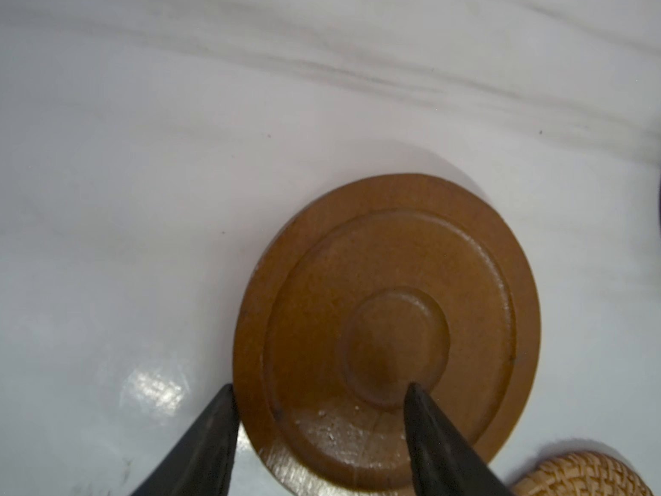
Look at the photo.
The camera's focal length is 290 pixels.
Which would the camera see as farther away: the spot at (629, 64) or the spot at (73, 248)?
spot at (629, 64)
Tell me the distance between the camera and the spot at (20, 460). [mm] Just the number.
86
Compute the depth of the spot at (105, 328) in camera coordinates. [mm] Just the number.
88
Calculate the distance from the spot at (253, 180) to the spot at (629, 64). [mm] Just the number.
160
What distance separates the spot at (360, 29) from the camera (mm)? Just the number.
96
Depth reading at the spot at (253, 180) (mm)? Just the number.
93
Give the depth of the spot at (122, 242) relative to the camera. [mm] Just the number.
87
